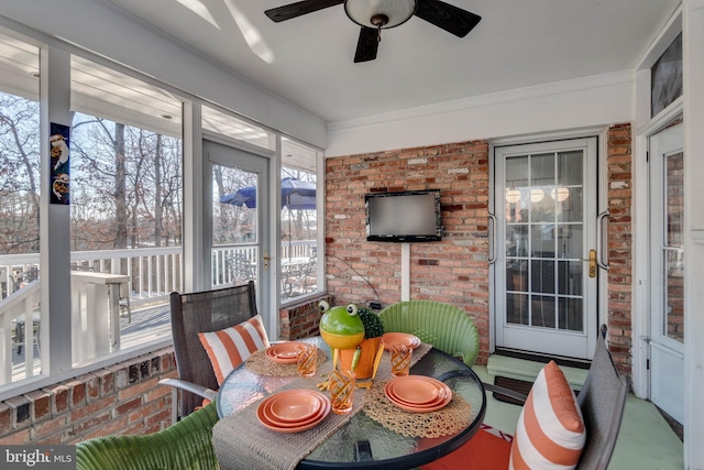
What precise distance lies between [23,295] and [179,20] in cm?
184

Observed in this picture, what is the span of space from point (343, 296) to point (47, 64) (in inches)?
123

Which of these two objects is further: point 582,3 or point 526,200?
point 526,200

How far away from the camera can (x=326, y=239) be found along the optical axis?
4.11 m

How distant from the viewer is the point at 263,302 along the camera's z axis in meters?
3.33

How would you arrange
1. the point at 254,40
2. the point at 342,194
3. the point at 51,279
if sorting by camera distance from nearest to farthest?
the point at 51,279
the point at 254,40
the point at 342,194

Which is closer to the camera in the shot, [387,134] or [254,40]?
[254,40]

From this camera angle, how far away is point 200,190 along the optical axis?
260cm

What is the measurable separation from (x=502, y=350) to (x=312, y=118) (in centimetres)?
315

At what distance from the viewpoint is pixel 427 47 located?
235 centimetres

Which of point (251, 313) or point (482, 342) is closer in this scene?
point (251, 313)

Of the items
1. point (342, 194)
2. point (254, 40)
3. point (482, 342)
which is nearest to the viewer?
point (254, 40)

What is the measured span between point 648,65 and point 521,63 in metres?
0.94

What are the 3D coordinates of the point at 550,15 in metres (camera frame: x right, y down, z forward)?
(1.19, -1.31, 2.03)

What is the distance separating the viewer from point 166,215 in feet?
8.55

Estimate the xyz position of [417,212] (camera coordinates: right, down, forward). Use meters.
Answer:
(0.67, -0.23, 3.48)

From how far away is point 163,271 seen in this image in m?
3.46

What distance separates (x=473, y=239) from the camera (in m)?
3.32

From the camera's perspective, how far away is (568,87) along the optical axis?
9.53ft

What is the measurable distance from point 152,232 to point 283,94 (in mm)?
1681

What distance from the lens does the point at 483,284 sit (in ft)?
10.8

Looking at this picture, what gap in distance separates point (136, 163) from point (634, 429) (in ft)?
12.7

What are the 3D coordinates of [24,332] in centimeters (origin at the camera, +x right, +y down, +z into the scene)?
(-185, 55, 192)
